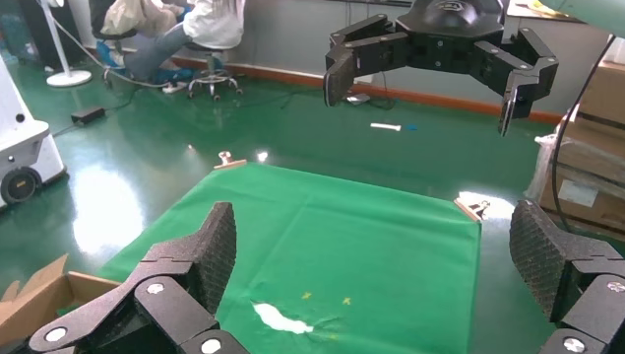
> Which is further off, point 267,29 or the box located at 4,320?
point 267,29
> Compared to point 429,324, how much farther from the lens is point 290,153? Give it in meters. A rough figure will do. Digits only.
2.1
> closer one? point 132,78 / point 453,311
point 453,311
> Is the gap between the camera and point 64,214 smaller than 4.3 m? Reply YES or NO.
YES
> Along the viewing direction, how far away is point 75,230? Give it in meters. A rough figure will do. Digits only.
2.1
